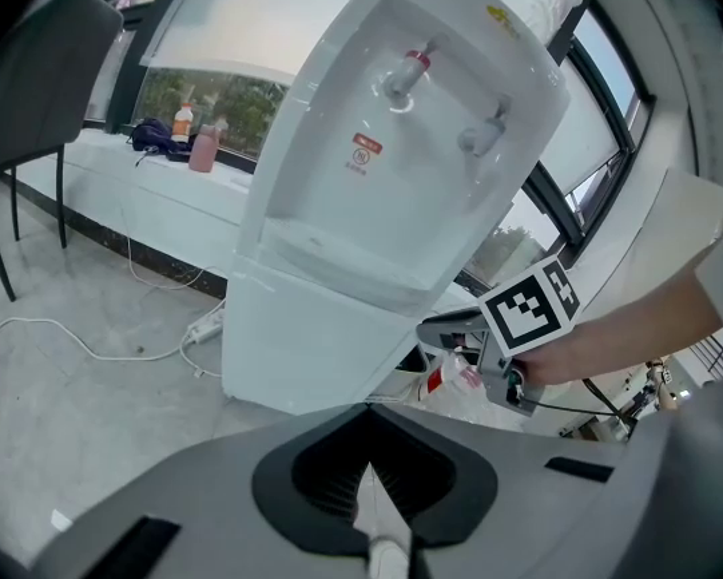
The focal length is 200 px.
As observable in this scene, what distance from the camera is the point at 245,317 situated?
28.7cm

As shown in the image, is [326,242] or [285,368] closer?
[326,242]

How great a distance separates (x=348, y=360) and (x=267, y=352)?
5.56 inches

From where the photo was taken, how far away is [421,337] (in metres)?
0.278

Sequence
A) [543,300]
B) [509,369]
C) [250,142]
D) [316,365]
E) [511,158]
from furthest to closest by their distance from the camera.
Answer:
1. [250,142]
2. [316,365]
3. [511,158]
4. [509,369]
5. [543,300]

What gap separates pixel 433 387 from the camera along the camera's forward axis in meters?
0.480

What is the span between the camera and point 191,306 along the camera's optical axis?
1.826 feet

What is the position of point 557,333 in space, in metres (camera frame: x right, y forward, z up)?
(0.164, 0.124, -0.035)

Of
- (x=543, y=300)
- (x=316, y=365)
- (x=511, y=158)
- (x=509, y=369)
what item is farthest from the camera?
(x=316, y=365)

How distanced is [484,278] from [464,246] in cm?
106.9

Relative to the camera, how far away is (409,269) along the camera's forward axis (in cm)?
30.6

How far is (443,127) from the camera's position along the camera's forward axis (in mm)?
204

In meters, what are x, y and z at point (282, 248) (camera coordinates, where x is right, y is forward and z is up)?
(-0.092, 0.228, 0.049)

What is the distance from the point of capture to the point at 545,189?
2.355 ft

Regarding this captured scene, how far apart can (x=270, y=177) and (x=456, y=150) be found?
0.745 feet

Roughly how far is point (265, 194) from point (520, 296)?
0.276 m

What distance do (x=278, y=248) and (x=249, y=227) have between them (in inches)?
1.70

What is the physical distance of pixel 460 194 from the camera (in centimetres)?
24.8

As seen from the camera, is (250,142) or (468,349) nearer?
(468,349)

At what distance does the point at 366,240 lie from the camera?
27.6cm

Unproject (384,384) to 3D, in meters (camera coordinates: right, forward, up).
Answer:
(0.058, 0.493, -0.249)

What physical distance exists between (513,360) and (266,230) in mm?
321
